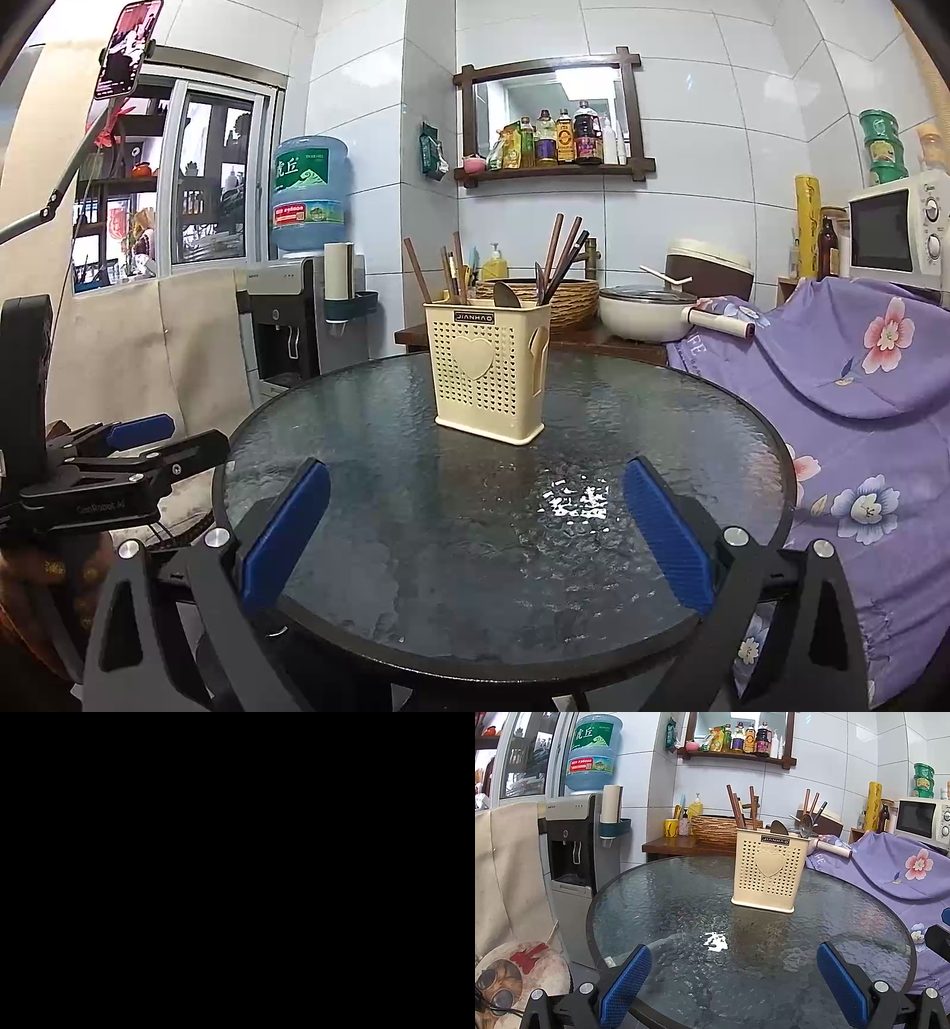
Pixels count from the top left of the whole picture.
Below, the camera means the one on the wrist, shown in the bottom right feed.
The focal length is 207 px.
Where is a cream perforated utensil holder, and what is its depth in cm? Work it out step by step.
Location: (770, 868)
Edge pixels: (735, 864), (801, 875)
Apparent size = √((801 − 735)² + (875 − 864)²) = 67 px
Physical size ≈ 13.1 cm
Depth = focal length × physical size / apparent size = 207 × 13.1 / 67 = 40.5 cm
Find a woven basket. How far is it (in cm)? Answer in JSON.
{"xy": [714, 825], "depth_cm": 93.9}
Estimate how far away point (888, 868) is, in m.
0.83
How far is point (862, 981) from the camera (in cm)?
7.0
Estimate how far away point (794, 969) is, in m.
0.26
